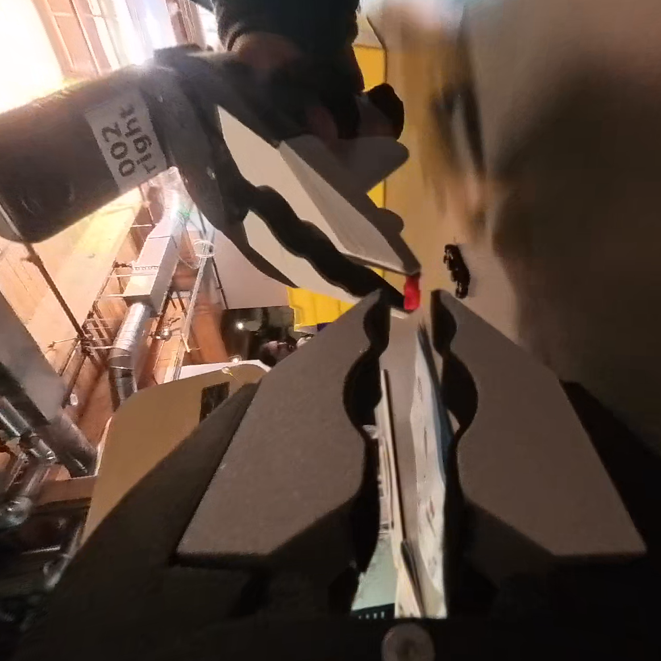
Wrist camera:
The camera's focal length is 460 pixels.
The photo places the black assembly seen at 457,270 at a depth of 184 millimeters.
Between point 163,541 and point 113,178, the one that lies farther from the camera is point 113,178.
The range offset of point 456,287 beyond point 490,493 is 125 millimeters.
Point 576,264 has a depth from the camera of 96 millimeters.
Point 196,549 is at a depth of 68 millimeters.
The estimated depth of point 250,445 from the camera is 84 millimeters.
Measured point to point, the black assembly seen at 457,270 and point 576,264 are 88 millimeters apart.
